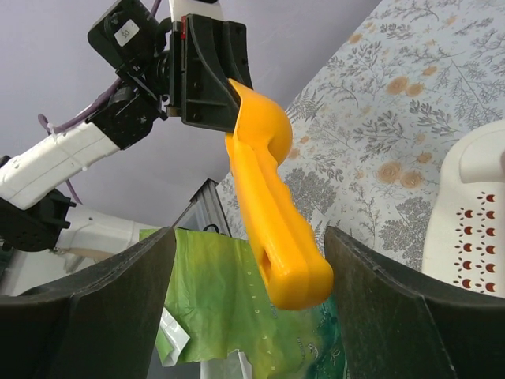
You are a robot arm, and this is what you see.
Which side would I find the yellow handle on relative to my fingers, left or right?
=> right
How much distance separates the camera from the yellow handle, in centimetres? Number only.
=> 10.7
